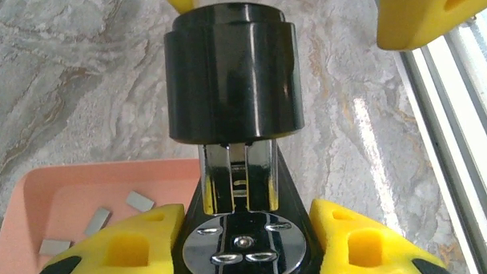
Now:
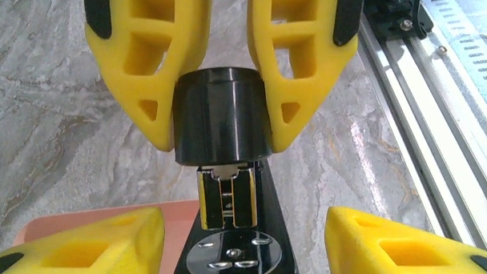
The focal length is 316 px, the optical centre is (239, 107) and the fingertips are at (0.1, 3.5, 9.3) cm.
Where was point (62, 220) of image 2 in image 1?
[62, 173]
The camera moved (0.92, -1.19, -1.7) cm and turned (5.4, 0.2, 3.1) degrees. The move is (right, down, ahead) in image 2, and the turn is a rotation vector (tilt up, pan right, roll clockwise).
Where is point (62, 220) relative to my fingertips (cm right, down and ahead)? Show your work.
Match in image 1: (62, 173)
Lens distortion: small
Without the rotation = (62, 173) rotated by (-5.4, -0.2, -3.1) degrees = (61, 215)
Parallax in y = 215 − 220 = -5 px, too small to triangulate
Depth by eye ≈ 28.0 cm
Right of the camera ≈ -16.0 cm
Down from the camera ≈ 10.2 cm
From the fingertips = (right, down, depth) − fingertips = (-16.0, 10.2, 28.0) − (0.1, 3.5, 9.3) = (-16.1, 6.7, 18.7) cm
Between the fingers? no
